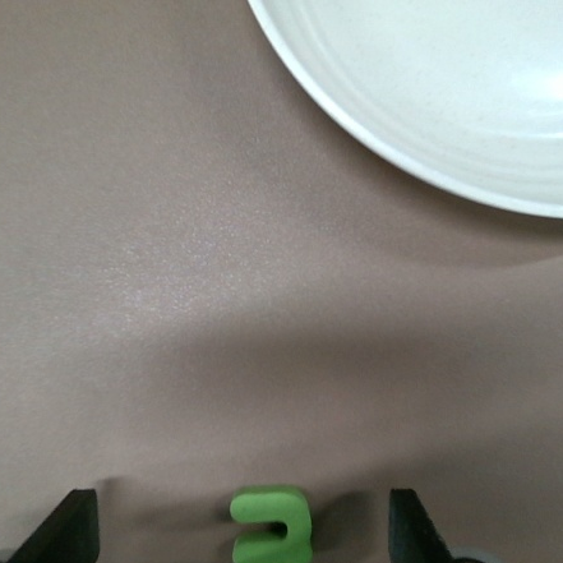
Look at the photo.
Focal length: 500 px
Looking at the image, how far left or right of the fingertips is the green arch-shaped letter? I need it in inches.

0.2 right

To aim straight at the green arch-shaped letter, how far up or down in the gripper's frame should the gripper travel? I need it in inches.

0.3 down

